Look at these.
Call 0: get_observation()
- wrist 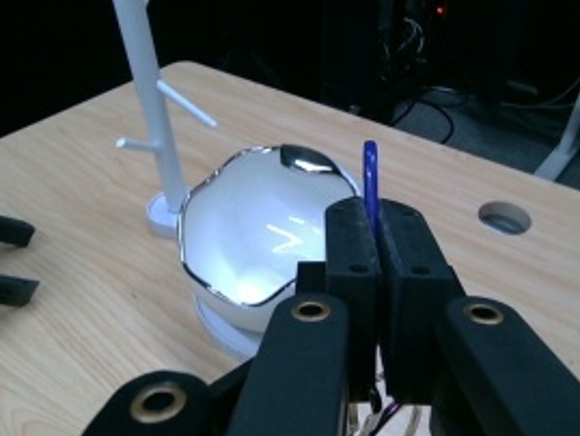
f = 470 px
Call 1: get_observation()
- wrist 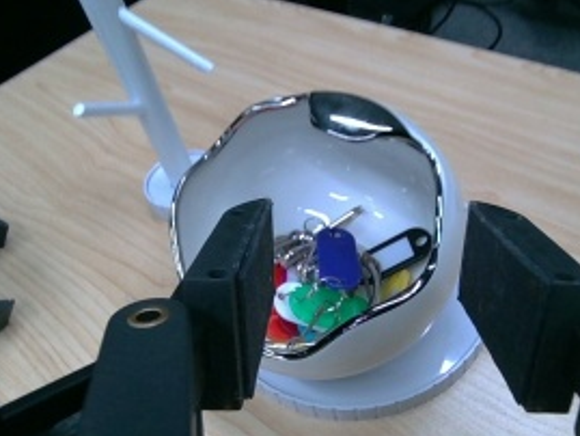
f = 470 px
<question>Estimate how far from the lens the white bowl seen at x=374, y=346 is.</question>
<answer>The image puts the white bowl seen at x=374, y=346 at a depth of 18.1 centimeters.</answer>
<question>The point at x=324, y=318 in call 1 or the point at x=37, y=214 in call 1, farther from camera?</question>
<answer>Measured from the camera, the farther of the point at x=324, y=318 in call 1 and the point at x=37, y=214 in call 1 is the point at x=37, y=214 in call 1.</answer>
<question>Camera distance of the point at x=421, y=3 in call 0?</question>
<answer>The point at x=421, y=3 in call 0 lies at roughly 183.4 centimeters from the camera.</answer>
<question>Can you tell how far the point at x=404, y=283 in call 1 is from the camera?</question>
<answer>Relative to the camera, the point at x=404, y=283 in call 1 sits at a depth of 23.6 centimeters.</answer>
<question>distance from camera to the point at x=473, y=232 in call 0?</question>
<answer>The point at x=473, y=232 in call 0 appears at a camera distance of 42.0 centimeters.</answer>
